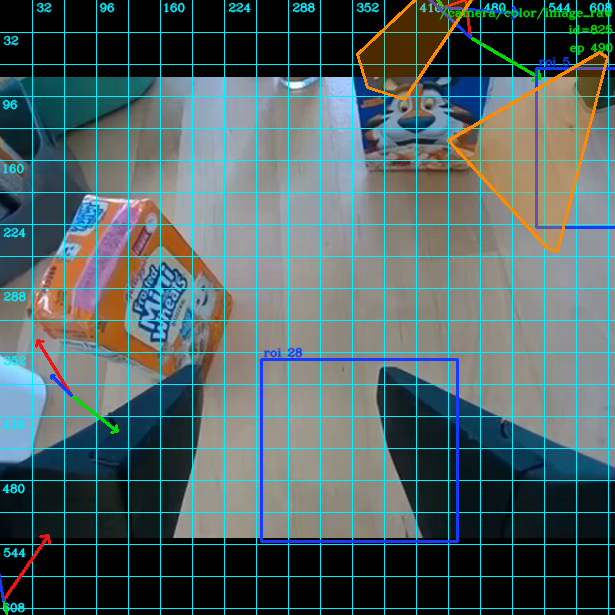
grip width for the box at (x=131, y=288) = 7.8 centimetres
